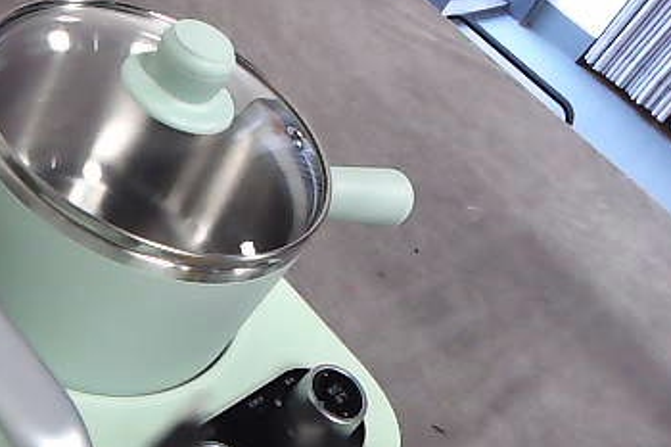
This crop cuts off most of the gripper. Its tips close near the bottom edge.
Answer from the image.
The straight-line distance between the gripper tips and the steamer at column 104, row 302 is 20.6 centimeters.
Straight-line range from the fingertips to the lid at column 142, row 141: 22.6 centimeters.
